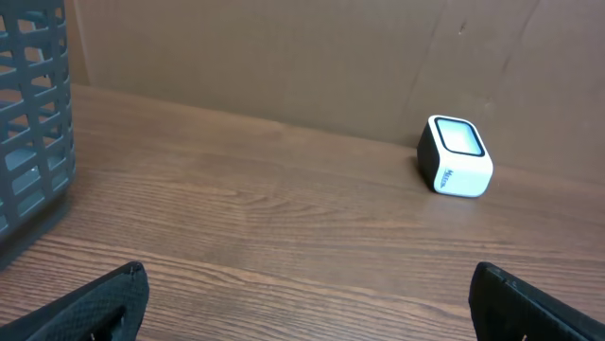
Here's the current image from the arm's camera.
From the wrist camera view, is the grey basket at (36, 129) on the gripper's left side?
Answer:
yes
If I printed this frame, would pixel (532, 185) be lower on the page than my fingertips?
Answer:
no
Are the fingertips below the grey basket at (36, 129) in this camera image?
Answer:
yes
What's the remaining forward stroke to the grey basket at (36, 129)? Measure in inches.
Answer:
6.3 in
